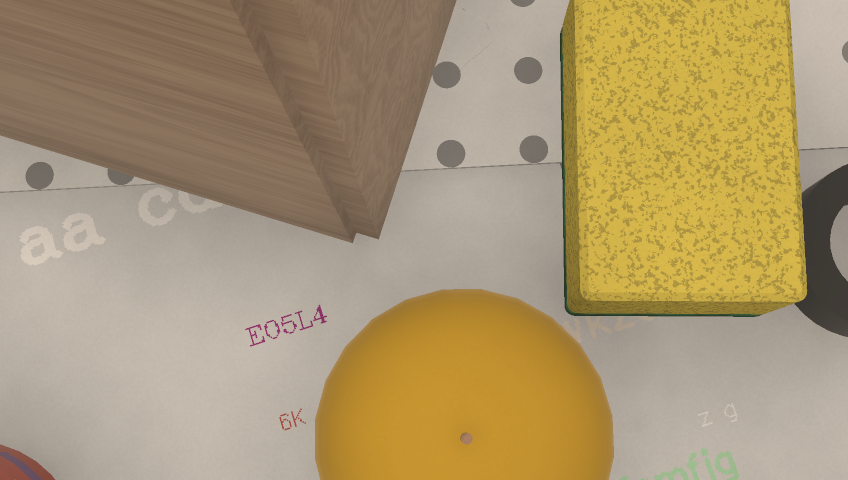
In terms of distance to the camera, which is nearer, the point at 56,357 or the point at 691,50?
the point at 691,50

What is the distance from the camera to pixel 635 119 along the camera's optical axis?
0.277m

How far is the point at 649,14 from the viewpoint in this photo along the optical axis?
282 millimetres

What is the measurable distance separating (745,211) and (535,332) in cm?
7.0

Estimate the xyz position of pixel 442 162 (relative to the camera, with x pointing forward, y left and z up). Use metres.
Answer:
(0.317, -0.006, 0.024)

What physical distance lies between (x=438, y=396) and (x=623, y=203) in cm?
7.8

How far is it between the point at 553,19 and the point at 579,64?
49 mm

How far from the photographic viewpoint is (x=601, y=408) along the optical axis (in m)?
0.252

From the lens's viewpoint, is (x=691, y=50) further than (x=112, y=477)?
No

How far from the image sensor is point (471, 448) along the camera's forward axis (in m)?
0.232

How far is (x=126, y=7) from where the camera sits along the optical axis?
0.499ft

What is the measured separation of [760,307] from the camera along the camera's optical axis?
0.282m

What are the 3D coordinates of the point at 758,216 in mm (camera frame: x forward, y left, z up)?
(271, -89, 6)

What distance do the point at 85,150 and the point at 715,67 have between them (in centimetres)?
18.2

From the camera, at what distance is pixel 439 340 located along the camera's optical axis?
24.3 cm

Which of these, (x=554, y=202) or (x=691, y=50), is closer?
(x=691, y=50)

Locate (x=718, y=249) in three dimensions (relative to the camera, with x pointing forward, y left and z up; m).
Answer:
(0.270, -0.078, -0.003)

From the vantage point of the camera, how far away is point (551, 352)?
0.247 m

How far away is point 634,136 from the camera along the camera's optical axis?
0.276 m

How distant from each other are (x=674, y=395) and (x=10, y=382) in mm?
201

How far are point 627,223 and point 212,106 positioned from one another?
12.3 cm
